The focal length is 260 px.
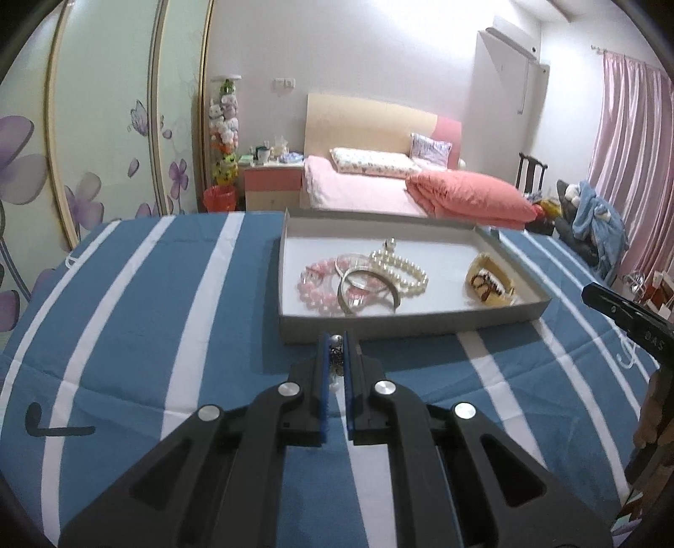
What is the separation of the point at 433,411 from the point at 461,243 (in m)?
0.388

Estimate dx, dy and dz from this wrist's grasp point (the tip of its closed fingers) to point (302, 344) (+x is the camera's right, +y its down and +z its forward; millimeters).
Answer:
(-29, 24, 83)

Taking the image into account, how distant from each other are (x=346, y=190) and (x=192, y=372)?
4.599ft

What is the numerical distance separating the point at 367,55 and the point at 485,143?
1516 mm

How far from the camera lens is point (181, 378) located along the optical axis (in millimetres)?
167

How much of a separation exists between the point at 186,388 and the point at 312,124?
6.973 feet

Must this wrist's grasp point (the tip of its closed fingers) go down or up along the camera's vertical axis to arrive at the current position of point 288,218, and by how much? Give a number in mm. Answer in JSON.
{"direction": "up", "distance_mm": 114}

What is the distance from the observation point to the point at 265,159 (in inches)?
70.16

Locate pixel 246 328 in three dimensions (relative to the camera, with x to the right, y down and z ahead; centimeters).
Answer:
(-8.1, 4.8, 22.0)

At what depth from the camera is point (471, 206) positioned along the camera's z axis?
1146mm

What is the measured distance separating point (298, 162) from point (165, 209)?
1.036 meters

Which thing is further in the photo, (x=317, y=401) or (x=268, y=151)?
(x=268, y=151)

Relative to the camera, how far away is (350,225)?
37.3 centimetres

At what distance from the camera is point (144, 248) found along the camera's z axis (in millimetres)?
301

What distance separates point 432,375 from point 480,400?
5.0 cm

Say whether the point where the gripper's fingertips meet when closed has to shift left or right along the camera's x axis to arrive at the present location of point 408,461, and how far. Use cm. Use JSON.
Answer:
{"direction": "right", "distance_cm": 1.8}

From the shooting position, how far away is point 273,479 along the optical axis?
0.158 feet

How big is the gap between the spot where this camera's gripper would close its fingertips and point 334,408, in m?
0.072

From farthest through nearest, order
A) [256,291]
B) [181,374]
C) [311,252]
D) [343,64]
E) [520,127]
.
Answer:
[520,127] > [343,64] > [311,252] > [256,291] > [181,374]

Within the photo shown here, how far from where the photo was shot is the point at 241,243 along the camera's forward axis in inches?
13.12

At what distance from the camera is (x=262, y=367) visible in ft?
0.622

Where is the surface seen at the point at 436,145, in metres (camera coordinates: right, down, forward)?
(0.894, -1.163, 1.993)

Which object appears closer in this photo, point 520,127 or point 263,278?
point 263,278

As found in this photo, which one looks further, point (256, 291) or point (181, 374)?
point (256, 291)

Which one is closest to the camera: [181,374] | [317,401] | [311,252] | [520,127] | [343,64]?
[317,401]

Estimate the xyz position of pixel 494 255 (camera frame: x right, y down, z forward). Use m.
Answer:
(0.254, -0.031, 0.361)

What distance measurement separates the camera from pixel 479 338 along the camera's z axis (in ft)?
0.775
